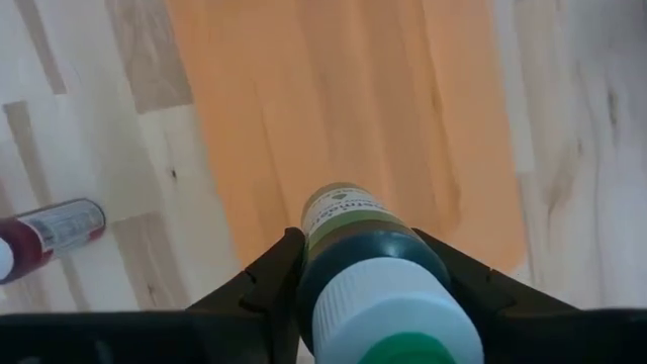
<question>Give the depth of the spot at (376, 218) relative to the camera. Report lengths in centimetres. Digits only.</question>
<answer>8.5</answer>
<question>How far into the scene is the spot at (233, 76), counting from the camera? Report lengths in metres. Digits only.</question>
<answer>0.250</answer>
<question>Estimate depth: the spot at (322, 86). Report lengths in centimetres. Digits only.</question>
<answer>25.8</answer>
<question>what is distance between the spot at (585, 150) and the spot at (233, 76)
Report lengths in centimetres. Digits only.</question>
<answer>31.1</answer>
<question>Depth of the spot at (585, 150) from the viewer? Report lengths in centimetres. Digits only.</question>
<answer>29.2</answer>
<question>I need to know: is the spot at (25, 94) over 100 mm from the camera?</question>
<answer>yes</answer>
